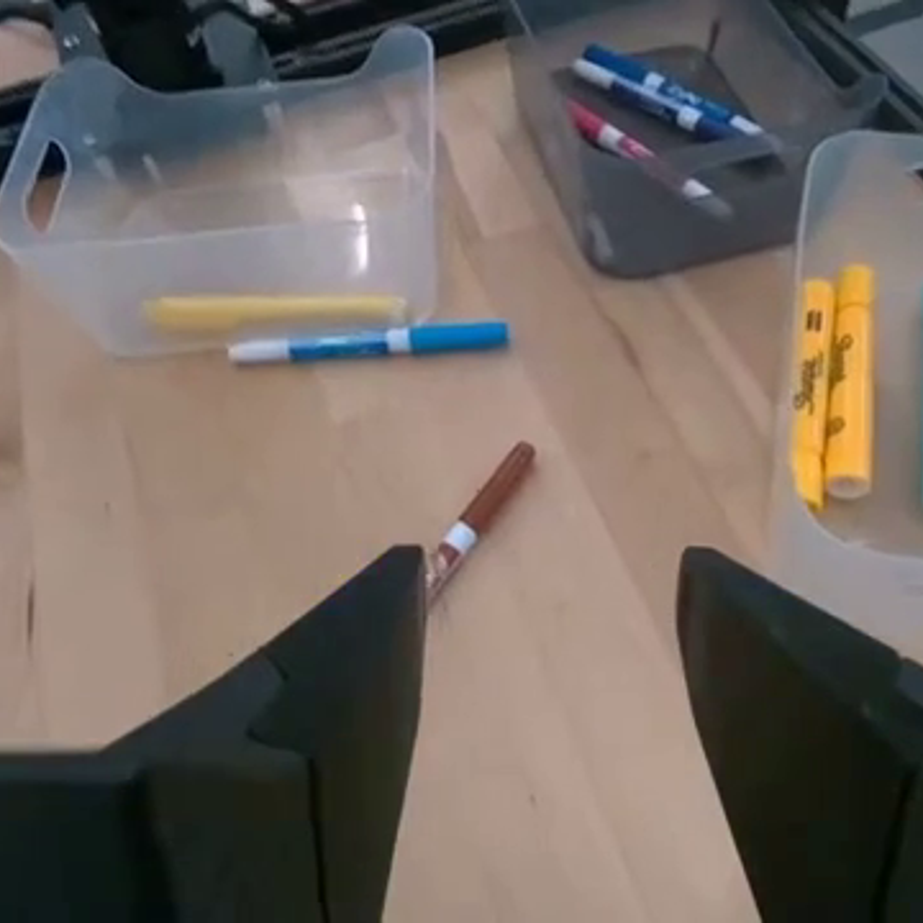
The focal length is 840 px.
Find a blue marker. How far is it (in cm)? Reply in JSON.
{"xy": [373, 339], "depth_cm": 40.2}
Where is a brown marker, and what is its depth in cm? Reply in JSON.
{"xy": [480, 501], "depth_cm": 35.2}
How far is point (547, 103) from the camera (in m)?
0.404
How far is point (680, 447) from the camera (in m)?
0.366
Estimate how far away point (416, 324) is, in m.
0.415
